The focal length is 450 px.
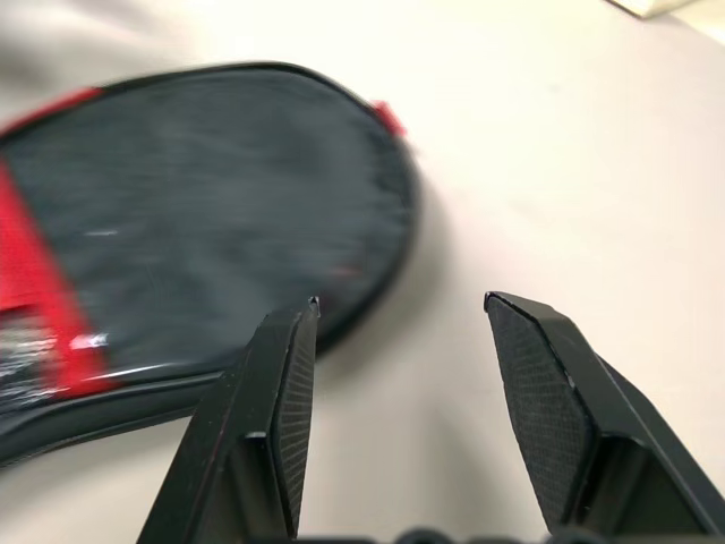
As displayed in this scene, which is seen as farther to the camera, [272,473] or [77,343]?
[77,343]

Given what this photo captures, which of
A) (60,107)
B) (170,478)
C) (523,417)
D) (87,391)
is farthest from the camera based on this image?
(60,107)

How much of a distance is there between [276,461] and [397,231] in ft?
0.439

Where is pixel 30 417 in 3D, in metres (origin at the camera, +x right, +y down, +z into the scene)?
(-0.096, 0.043, 0.130)

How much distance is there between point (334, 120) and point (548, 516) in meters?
0.195

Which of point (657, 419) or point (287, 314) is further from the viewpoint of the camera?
point (287, 314)

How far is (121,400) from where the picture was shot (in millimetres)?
139

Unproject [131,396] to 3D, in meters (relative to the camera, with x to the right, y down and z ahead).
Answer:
(-0.071, 0.039, 0.139)

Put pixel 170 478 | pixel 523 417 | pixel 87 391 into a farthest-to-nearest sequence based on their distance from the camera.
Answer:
1. pixel 87 391
2. pixel 523 417
3. pixel 170 478

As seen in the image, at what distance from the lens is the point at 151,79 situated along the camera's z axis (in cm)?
22.6

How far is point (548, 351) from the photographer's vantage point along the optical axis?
0.237 feet

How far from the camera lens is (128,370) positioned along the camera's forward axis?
140 mm

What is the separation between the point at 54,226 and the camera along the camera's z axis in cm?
17.1

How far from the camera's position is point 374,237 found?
0.183m

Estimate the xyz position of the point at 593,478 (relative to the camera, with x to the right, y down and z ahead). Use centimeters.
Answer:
(3.3, 2.9, 6.2)

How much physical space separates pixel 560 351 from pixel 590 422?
0.013m

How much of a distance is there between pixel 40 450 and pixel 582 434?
151 mm

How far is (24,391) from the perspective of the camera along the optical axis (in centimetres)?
13.2

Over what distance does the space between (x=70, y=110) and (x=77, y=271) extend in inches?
3.87

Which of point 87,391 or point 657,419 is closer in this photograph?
point 657,419

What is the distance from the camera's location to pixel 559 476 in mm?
68

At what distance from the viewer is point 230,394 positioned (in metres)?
0.067
